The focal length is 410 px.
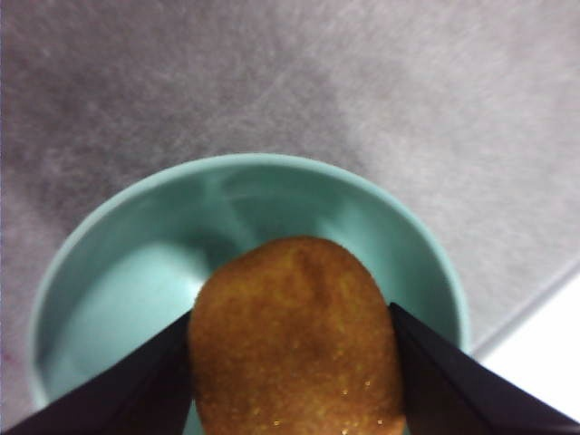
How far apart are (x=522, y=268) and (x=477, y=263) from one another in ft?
0.070

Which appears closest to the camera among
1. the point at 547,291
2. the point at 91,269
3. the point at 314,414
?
the point at 314,414

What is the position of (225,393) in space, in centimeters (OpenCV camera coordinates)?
(-1.6, 3.8, 9.0)

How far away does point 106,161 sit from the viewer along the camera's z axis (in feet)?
0.510

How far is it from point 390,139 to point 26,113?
0.443ft

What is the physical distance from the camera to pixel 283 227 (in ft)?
0.526

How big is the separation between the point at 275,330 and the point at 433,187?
10.5cm

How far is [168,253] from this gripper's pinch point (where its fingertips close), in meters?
0.061

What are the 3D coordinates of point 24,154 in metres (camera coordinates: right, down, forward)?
(-0.100, -0.024, 0.153)

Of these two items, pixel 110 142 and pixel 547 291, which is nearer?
pixel 110 142

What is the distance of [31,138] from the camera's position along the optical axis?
151 millimetres

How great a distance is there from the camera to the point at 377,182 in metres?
0.166

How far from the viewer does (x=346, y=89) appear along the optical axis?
156 mm

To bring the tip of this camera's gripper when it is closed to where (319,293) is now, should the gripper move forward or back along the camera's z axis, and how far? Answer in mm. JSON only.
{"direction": "back", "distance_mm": 29}

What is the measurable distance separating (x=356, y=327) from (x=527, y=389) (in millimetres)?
157

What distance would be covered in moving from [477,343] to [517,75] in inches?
4.61

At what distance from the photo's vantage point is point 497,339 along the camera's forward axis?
0.633ft

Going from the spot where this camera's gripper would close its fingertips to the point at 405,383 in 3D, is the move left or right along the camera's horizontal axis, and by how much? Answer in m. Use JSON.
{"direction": "right", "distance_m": 0.026}

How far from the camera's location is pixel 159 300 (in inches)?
6.23

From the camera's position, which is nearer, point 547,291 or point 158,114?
point 158,114

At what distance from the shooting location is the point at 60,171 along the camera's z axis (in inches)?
6.11

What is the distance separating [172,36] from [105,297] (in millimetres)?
97

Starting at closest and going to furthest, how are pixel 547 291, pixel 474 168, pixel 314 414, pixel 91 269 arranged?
pixel 314 414, pixel 91 269, pixel 474 168, pixel 547 291

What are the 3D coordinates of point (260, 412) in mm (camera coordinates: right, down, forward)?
(-8, 41, 88)

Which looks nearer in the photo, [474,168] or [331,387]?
[331,387]

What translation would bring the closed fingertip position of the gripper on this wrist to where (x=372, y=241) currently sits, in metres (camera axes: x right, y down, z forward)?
(0.027, -0.021, 0.031)

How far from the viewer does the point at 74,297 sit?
0.146 meters
